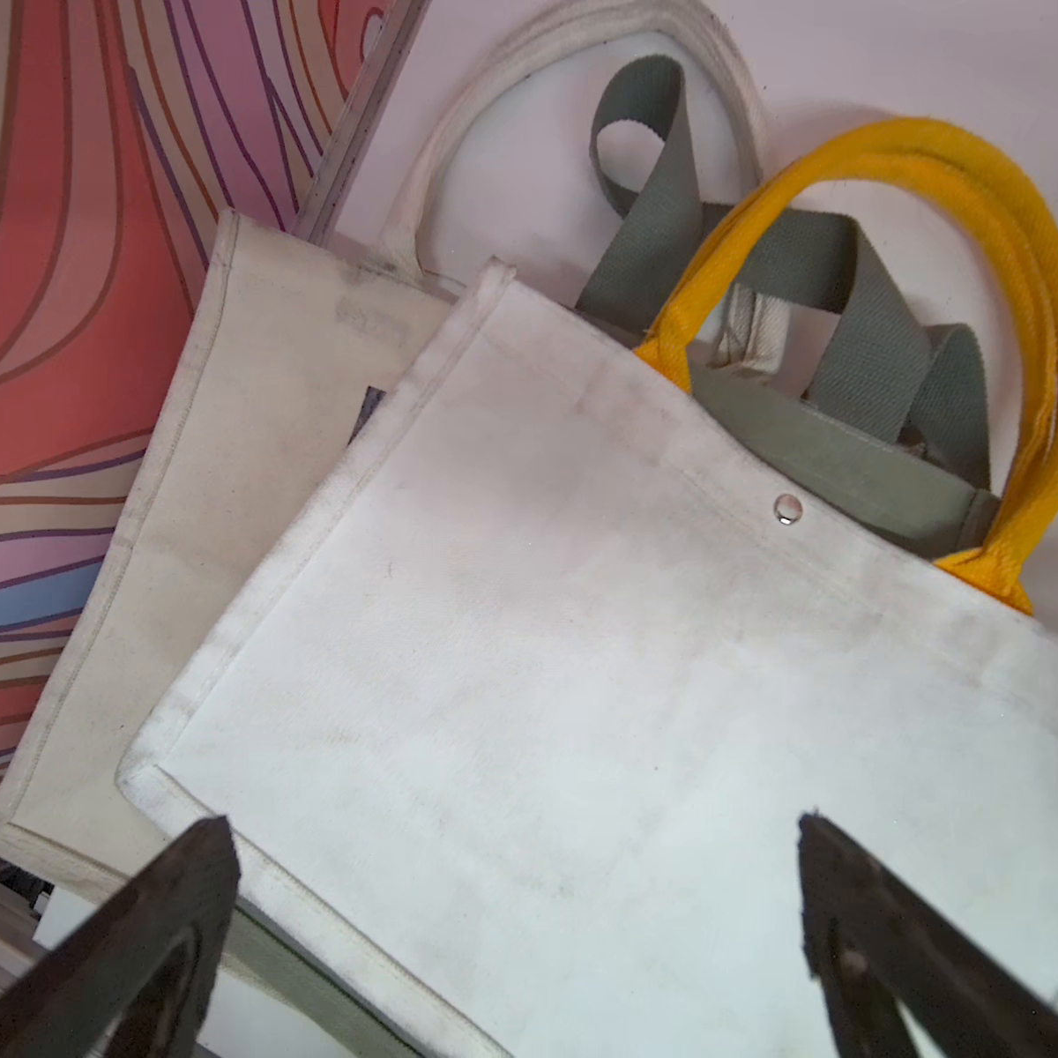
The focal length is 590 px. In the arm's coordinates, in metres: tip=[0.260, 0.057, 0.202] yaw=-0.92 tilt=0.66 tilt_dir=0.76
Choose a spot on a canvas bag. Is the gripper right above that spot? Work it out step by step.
Canvas bag: at (572, 732)
Where the gripper would land: (536, 734)
Gap right in the picture ≈ 0.013 m
Gap up in the picture ≈ 0.000 m
Picture right, in the arm's axes = (cos(yaw), sin(yaw)) = (cos(-0.92), sin(-0.92)) = (0.606, -0.796)
Picture up, in the arm's axes = (-sin(yaw), cos(yaw)) = (0.796, 0.606)
Move = gap right · picture right + gap up · picture up = 0.013 · (0.606, -0.796) + 0.000 · (0.796, 0.606) = (0.008, -0.010) m
Target = tip + move = (0.260, 0.057) + (0.008, -0.010) = (0.268, 0.047) m
Length of the move = √(0.008² + (-0.010)²) = 0.013 m
Lined up (within 0.02 m)? 0.013 < 0.02, so yes
